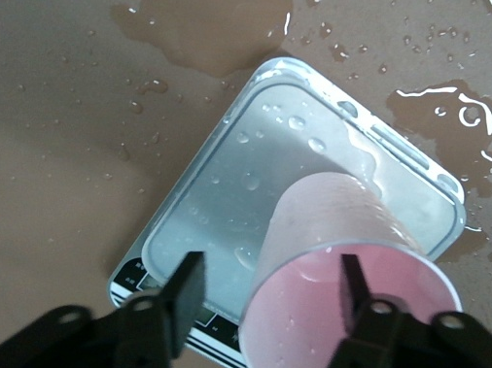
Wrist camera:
Is the cup found on the right side of the jaws from the camera's view? Write 1 for yes and 0 for no.

1

What's the fingertip-to-target distance if the target is the scale at pixel x=291, y=126, in centimeters? No need to be exact. Spell it out.

Eight centimetres

Guess how far the cup is from the lens. Report lengths in centimeters. No need to be exact. Spell it out.

Fourteen centimetres

